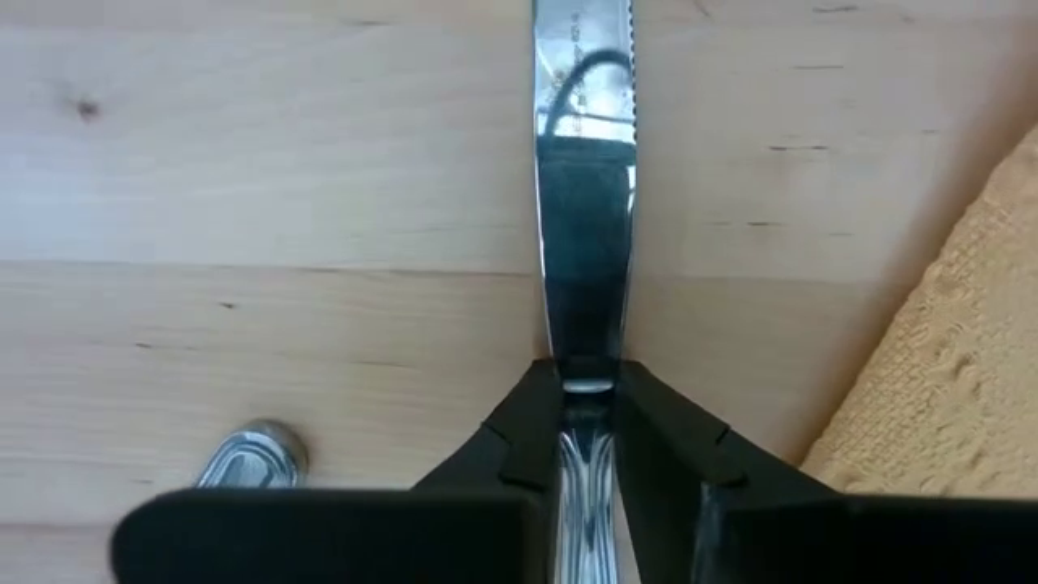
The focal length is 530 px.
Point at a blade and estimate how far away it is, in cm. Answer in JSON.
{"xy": [581, 26], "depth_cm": 7.8}
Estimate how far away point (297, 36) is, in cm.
8.2
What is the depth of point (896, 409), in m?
0.085
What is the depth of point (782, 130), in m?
0.077
